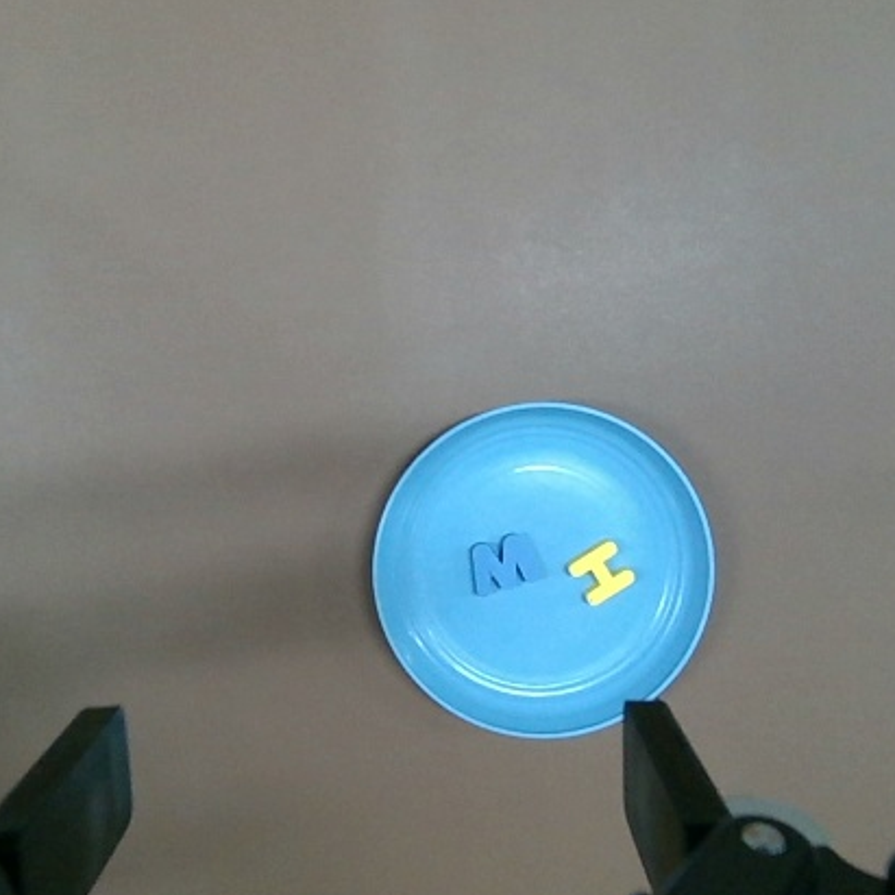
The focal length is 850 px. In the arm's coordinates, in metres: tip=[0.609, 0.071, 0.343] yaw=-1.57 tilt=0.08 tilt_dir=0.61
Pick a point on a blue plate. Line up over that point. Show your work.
Blue plate: at (543, 562)
Going straight down, the gripper lands at: (437, 482)
Offset right in the picture ~ 0.062 m
Offset up in the picture ~ -0.050 m
Picture right, in the arm's axes = (cos(yaw), sin(yaw)) = (cos(-1.57), sin(-1.57)) = (0.001, -1.000)
Picture up, in the arm's axes = (-sin(yaw), cos(yaw)) = (1.000, 0.001)
Move = offset right * picture right + offset up * picture up = 0.062 * (0.001, -1.000) + (-0.050) * (1.000, 0.001) = (-0.050, -0.062) m
Target = tip + move = (0.609, 0.071) + (-0.050, -0.062) = (0.559, 0.009) m
Length of the move = sqrt((-0.050)**2 + (-0.062)**2) = 0.080 m
Lined up already (within 0.02 m)? 0.080 >= 0.02, so no
